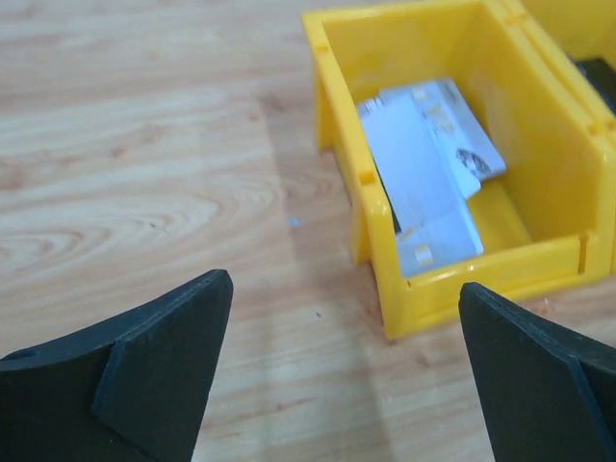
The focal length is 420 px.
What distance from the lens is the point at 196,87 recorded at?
1.069 feet

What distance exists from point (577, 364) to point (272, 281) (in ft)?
0.591

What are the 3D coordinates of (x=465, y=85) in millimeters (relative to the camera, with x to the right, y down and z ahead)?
(107, -99, 274)

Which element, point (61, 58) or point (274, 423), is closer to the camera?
point (274, 423)

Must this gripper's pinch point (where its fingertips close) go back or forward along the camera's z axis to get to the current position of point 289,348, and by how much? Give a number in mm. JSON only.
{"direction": "forward", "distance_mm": 70}

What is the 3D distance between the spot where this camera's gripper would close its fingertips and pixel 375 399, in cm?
8.6

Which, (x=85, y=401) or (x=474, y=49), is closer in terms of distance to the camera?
(x=85, y=401)

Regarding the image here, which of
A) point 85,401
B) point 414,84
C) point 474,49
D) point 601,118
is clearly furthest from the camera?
point 414,84

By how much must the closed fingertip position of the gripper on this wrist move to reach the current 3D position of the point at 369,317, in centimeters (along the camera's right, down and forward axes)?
(2.2, 2.7, 7.6)

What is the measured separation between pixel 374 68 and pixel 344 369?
18.7 cm

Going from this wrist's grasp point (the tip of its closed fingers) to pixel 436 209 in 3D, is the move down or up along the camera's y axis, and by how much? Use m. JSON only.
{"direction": "up", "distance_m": 0.032}

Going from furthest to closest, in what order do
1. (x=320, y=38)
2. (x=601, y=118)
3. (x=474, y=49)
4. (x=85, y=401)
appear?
(x=474, y=49) → (x=320, y=38) → (x=601, y=118) → (x=85, y=401)

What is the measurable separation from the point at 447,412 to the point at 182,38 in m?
0.345

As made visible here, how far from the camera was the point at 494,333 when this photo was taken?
0.112 metres

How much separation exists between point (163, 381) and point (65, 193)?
21.8cm

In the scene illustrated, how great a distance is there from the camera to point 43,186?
0.283 m

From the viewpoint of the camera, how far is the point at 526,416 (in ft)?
0.302

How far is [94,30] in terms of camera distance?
0.368 m

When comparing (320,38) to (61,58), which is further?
(61,58)

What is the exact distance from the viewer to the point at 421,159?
0.239 meters

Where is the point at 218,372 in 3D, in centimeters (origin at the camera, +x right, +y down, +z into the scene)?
(-4.5, 7.2, 21.5)

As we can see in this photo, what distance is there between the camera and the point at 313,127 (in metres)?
0.299

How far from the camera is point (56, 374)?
69mm

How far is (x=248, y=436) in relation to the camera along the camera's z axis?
0.650 feet

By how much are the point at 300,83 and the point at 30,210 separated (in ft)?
0.665

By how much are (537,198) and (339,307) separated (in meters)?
0.128

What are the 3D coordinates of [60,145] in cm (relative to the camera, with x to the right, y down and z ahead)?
(-17.1, -5.9, 30.1)
